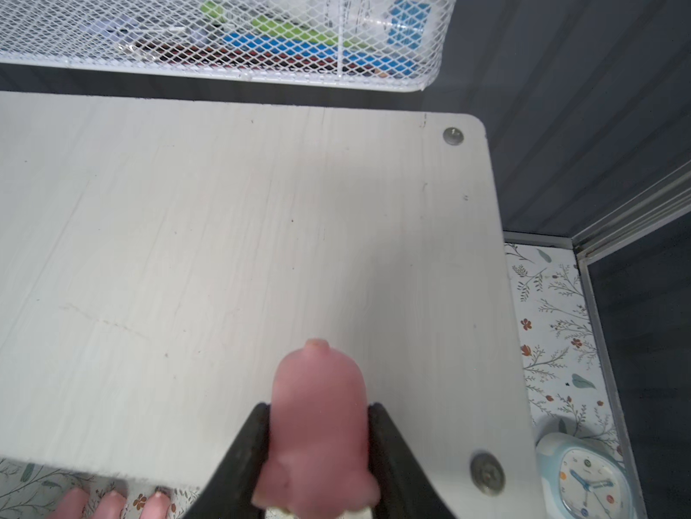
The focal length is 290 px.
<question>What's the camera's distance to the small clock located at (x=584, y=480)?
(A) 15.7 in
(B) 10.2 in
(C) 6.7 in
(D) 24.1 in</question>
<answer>A</answer>
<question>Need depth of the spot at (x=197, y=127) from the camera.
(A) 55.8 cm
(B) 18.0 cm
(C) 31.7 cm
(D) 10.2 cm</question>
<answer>B</answer>
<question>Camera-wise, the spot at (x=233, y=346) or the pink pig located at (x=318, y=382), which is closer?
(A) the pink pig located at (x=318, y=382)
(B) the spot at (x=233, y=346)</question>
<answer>A</answer>
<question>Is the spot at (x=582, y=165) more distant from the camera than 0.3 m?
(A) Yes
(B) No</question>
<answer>A</answer>
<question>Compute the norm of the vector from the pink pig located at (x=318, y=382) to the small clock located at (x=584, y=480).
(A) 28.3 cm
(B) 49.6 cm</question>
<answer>B</answer>
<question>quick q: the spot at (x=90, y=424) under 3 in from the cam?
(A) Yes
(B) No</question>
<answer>B</answer>
